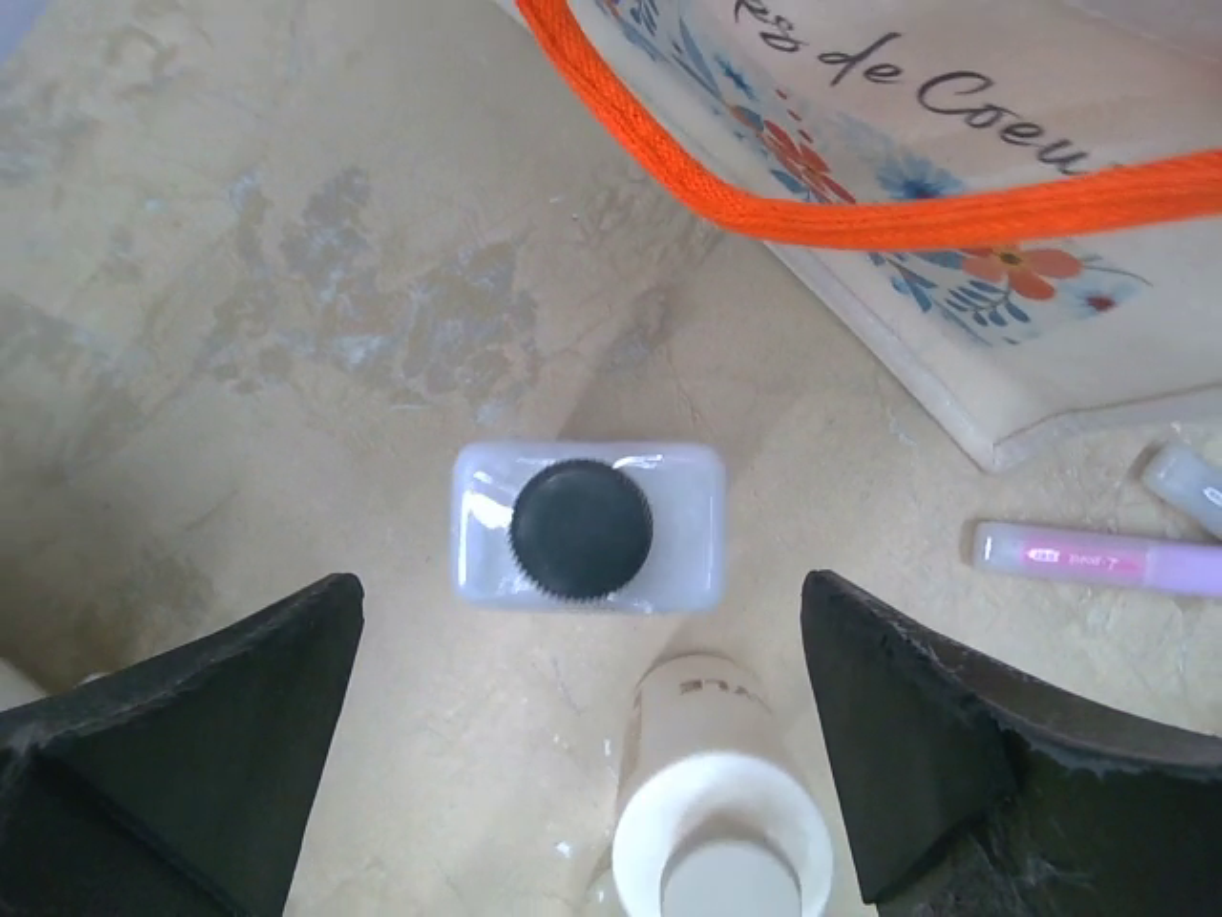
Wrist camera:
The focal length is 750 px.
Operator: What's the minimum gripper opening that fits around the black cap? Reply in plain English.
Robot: A gripper closing on the black cap needs an opening of about 3.5 cm.
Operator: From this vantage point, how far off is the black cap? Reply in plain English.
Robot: In camera coordinates, the black cap has a depth of 18.0 cm.
